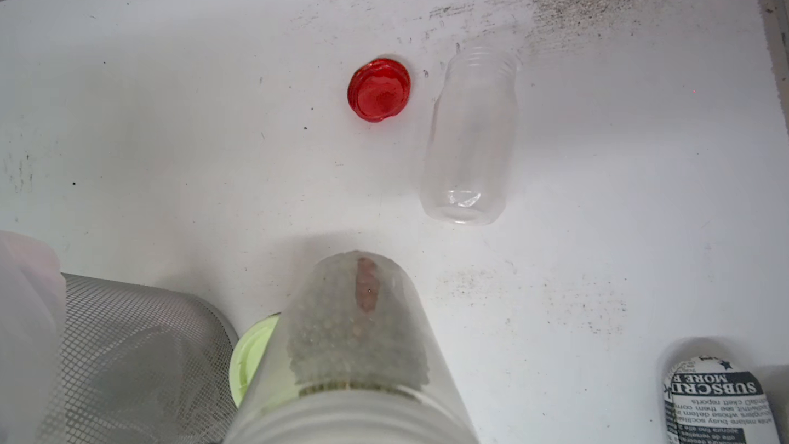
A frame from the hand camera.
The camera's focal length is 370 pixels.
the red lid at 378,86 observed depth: 15.4 inches
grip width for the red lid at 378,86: 2.6 inches
